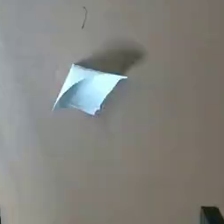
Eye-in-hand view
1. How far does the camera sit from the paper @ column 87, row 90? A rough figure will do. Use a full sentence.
The scene depth at the paper @ column 87, row 90 is 34 cm.
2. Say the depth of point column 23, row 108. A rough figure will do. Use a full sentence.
Along the camera's viewing axis, point column 23, row 108 is 36 cm out.
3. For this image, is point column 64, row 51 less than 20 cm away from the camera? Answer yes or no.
No
